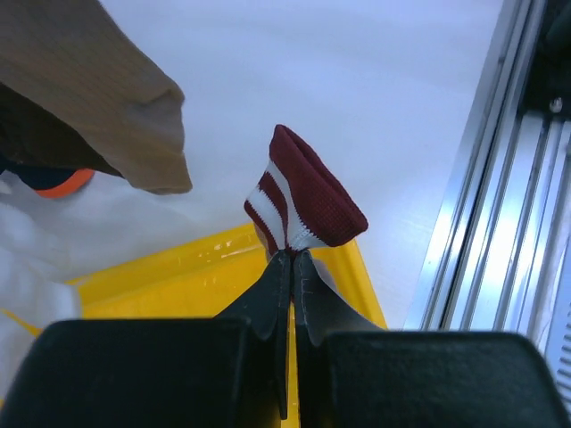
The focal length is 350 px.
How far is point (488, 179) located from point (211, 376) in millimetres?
416

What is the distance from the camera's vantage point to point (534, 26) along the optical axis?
0.427 m

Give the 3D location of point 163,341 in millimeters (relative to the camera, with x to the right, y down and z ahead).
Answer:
(-12, 12, 33)

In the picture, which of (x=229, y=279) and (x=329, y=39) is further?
(x=329, y=39)

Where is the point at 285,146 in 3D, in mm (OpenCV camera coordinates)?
(-2, -27, 139)

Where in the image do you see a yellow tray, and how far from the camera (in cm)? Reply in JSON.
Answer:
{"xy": [161, 276], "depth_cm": 37.3}

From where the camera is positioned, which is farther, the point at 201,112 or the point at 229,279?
the point at 201,112

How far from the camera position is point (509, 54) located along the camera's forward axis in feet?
1.389

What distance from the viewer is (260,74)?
1.493ft

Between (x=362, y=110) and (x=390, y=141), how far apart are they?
5.3 centimetres

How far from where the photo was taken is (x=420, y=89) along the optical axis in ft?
1.390

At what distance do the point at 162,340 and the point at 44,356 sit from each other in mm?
11

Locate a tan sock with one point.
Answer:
(117,107)

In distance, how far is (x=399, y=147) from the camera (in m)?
0.404

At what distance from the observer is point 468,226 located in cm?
36.8

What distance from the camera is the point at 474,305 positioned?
34.4cm

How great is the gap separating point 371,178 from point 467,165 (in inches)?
4.16

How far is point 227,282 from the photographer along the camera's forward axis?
1.238ft

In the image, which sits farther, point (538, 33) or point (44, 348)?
point (538, 33)
